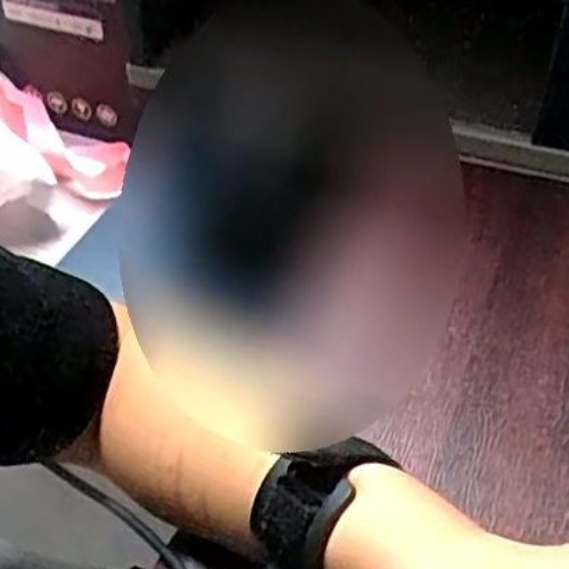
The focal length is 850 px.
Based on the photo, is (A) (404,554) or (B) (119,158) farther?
(B) (119,158)

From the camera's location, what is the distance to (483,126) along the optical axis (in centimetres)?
54.4

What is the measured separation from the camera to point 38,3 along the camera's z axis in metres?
0.752

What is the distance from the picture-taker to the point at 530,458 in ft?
1.299

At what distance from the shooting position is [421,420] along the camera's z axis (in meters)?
0.421

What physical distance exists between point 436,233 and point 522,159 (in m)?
0.112

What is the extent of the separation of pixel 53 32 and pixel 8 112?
0.096m

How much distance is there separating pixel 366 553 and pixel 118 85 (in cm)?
58.9

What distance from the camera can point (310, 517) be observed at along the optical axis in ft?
0.911

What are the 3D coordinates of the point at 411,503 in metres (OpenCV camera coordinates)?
(0.041, 0.070, 0.269)

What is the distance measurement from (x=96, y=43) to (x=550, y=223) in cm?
41.3

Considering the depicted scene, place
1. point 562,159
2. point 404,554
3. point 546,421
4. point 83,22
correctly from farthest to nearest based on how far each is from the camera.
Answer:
point 83,22 > point 562,159 > point 546,421 > point 404,554

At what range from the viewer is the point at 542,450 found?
0.394 meters

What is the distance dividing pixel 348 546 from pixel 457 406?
0.555ft

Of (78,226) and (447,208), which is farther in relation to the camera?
(78,226)

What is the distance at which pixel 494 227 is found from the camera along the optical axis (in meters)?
0.624

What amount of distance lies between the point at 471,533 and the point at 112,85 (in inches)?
23.91

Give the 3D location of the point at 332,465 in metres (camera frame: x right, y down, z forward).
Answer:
(0.016, 0.061, 0.281)

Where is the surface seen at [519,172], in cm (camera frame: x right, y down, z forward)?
(15.5, -7.3, 56.9)

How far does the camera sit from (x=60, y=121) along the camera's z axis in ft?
2.651

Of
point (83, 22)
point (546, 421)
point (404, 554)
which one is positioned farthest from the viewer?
point (83, 22)

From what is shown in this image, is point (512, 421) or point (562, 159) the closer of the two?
point (512, 421)

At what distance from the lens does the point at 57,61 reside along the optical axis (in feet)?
2.534
